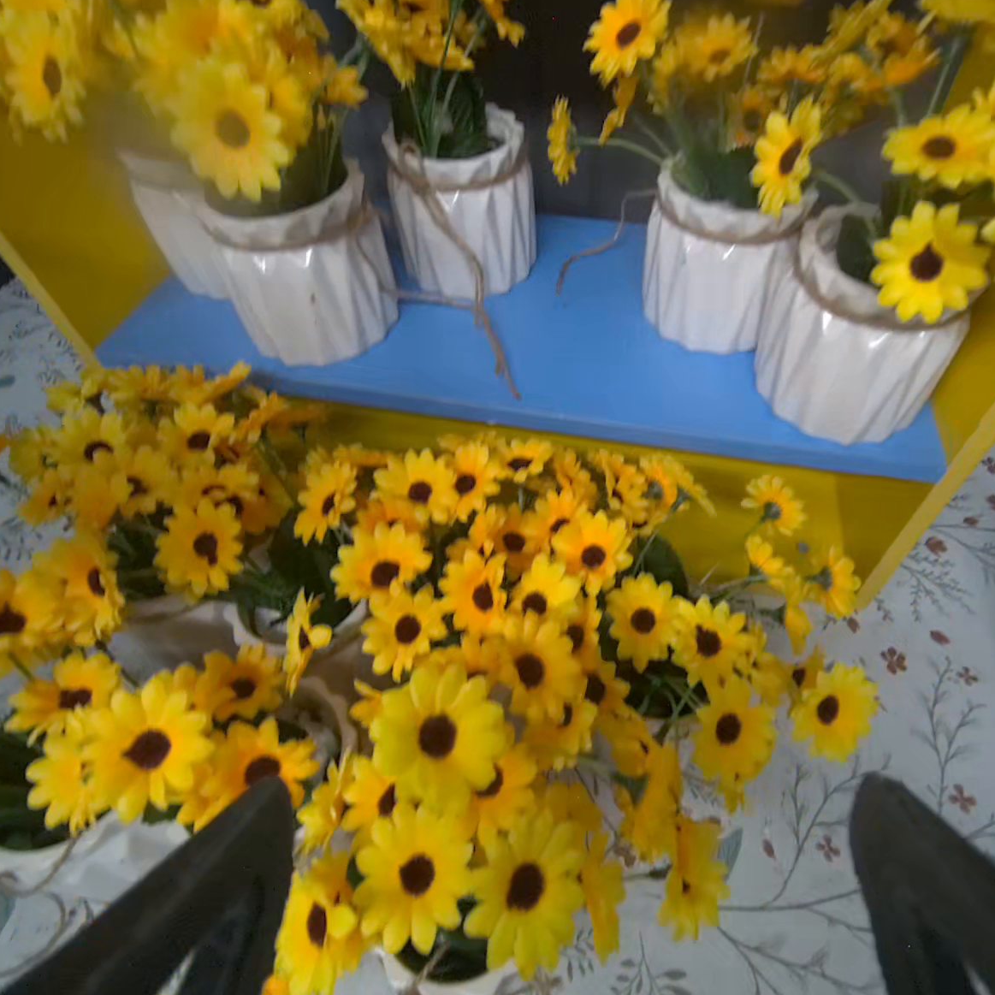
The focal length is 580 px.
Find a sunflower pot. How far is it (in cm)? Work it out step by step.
Location: (308, 265)
Opposite edges: (228, 296), (384, 248)
Size in the image = √((384 − 228)² + (296 − 248)²) = 163 px
Actual size ≈ 8.7 cm
Depth = focal length × actual size ÷ size in the image = 580 × 8.7 ÷ 163 = 31.0 cm
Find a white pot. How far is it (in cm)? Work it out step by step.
Location: (490, 211)
Opposite edges: (396, 217), (532, 192)
Size in the image = √((532 − 396)² + (217 − 192)²) = 138 px
Actual size ≈ 8.4 cm
Depth = focal length × actual size ÷ size in the image = 580 × 8.4 ÷ 138 = 35.3 cm
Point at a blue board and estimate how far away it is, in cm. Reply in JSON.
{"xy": [610, 382], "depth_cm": 33.8}
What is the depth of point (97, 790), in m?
0.17
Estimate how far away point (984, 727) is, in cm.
36.1
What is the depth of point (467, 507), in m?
0.26
